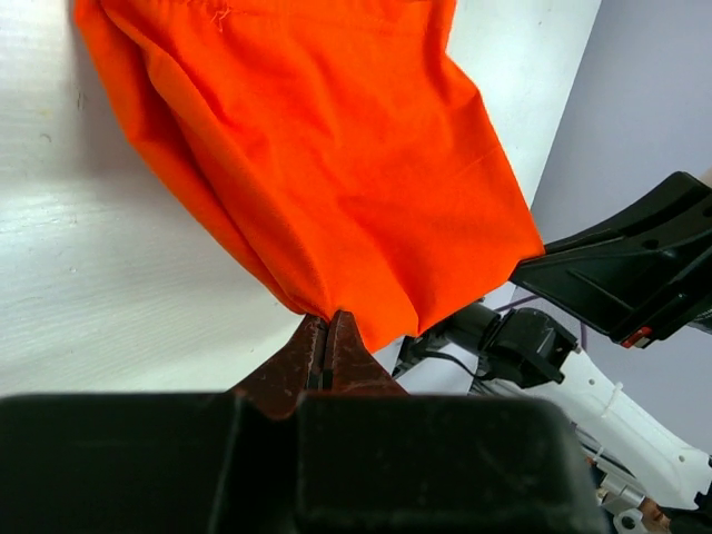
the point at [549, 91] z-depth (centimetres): 56.0
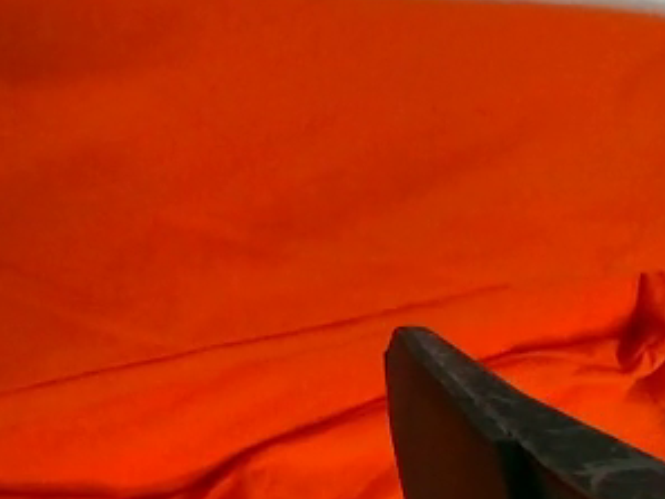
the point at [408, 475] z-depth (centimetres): 13.7
